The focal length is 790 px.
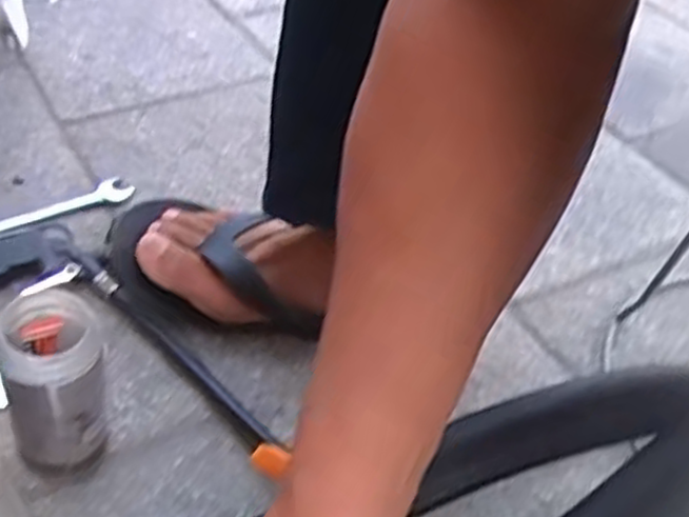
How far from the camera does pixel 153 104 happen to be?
0.81 metres

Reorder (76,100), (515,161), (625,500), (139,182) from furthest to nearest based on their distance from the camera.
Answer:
(76,100)
(139,182)
(625,500)
(515,161)

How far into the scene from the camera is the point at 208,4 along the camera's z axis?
3.305 feet

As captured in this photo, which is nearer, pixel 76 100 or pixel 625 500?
pixel 625 500

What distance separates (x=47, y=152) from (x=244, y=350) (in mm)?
304

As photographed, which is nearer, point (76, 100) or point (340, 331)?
point (340, 331)

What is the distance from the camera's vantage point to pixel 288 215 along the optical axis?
1.743 ft

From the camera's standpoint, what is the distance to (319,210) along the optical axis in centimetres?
54.2

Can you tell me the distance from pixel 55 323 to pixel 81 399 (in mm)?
49

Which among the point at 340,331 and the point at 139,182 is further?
the point at 139,182

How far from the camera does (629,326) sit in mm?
650

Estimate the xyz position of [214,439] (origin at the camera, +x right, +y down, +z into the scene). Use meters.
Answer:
(-0.086, 0.120, 0.511)

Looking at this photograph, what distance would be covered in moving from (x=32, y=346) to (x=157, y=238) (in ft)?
0.48

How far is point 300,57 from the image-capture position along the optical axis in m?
0.51

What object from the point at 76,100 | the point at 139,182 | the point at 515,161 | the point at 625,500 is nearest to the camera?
the point at 515,161

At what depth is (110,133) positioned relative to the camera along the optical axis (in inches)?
29.85

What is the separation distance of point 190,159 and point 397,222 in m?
0.47

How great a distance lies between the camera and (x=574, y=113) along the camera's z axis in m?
0.33

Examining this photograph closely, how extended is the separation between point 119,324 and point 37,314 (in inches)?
5.93

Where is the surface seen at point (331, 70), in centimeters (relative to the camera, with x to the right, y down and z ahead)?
(-1.1, -12.0, 52.1)

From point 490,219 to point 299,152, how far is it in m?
0.23

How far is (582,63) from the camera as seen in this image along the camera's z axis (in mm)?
322

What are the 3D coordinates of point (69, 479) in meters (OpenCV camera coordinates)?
(-0.172, 0.139, 0.470)
